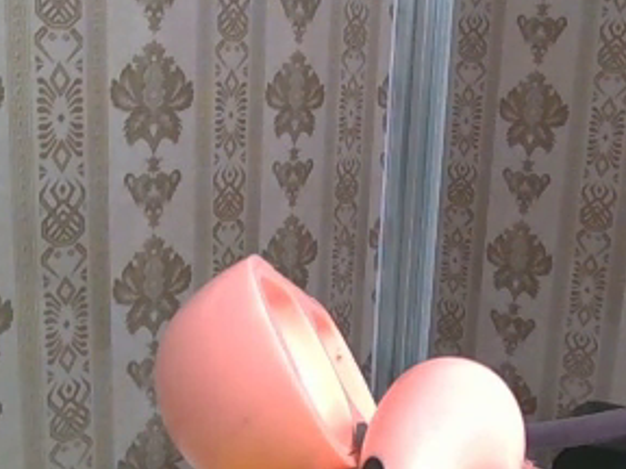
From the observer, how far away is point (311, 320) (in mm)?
86

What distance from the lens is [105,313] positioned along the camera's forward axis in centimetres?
60.2

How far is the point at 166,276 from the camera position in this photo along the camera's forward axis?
0.638m

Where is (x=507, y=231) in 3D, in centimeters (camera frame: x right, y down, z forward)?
(18.0, -0.3, 76.8)

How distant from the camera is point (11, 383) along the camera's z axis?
559 millimetres

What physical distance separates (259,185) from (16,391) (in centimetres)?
24.0

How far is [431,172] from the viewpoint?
31.58 inches

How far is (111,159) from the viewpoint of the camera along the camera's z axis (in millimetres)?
587

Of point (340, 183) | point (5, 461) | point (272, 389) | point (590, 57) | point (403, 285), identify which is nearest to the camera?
point (272, 389)

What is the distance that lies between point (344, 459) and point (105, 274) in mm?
545

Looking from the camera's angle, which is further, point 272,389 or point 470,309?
point 470,309

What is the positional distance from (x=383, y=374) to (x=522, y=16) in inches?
14.62

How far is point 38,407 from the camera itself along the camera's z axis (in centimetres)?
57.5

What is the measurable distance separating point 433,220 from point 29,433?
41.0cm

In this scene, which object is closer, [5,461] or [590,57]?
[5,461]

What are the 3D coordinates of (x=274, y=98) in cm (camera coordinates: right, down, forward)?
(-2.8, -10.8, 69.0)

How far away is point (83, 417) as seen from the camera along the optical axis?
1.981 ft

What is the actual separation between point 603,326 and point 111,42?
17.93 inches

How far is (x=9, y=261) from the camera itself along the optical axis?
54.4 cm

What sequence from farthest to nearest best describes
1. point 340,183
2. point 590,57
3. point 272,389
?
point 340,183
point 590,57
point 272,389

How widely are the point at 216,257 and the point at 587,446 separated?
1.533 feet

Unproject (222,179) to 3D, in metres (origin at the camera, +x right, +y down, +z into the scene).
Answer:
(-0.067, -0.042, 0.662)

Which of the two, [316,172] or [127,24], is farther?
[316,172]
